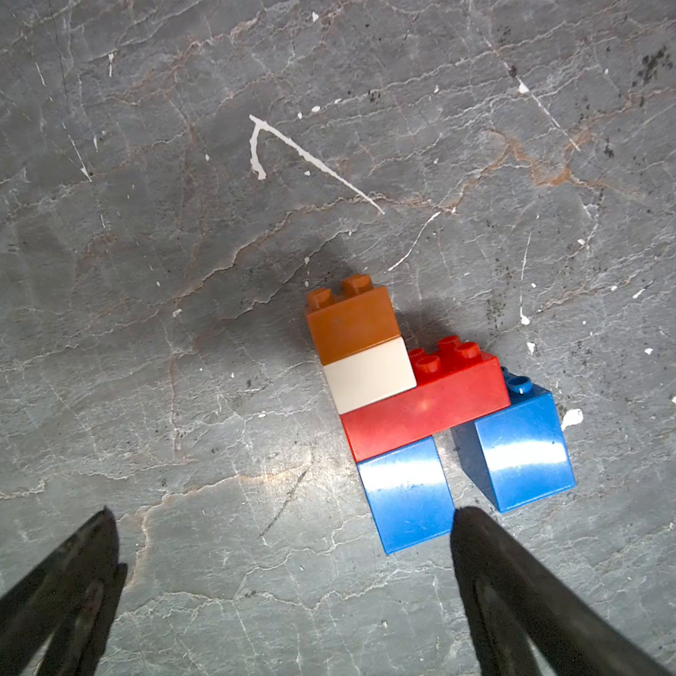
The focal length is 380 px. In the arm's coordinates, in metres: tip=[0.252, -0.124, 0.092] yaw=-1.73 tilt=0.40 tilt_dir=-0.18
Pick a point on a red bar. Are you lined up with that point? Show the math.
Red bar: at (461, 390)
Where the gripper would land: (289, 429)
Gap right in the image ≈ 0.065 m
Gap up in the image ≈ 0.025 m
Image right, in the arm's axes = (cos(yaw), sin(yaw)) = (cos(-1.73), sin(-1.73)) = (-0.159, -0.987)
Image up, in the arm's axes = (-sin(yaw), cos(yaw)) = (0.987, -0.159)
Move = gap right × image right + gap up × image up = 0.065 × (-0.159, -0.987) + 0.025 × (0.987, -0.159) = (0.014, -0.068) m
Target = tip + move = (0.252, -0.124) + (0.014, -0.068) = (0.266, -0.192) m
Length of the move = √(0.014² + (-0.068)²) = 0.069 m
Lined up (within 0.02 m)? 0.069 ≥ 0.02, so no
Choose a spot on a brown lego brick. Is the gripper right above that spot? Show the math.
Brown lego brick: at (352, 320)
Where the gripper would land: (289, 429)
Gap right in the image ≈ 0.023 m
Gap up in the image ≈ 0.049 m
Image right, in the arm's axes = (cos(yaw), sin(yaw)) = (cos(-1.73), sin(-1.73)) = (-0.159, -0.987)
Image up, in the arm's axes = (-sin(yaw), cos(yaw)) = (0.987, -0.159)
Move = gap right × image right + gap up × image up = 0.023 × (-0.159, -0.987) + 0.049 × (0.987, -0.159) = (0.045, -0.030) m
Target = tip + move = (0.252, -0.124) + (0.045, -0.030) = (0.297, -0.154) m
Length of the move = √(0.045² + (-0.030)²) = 0.054 m
Lined up (within 0.02 m)? 0.054 ≥ 0.02, so no
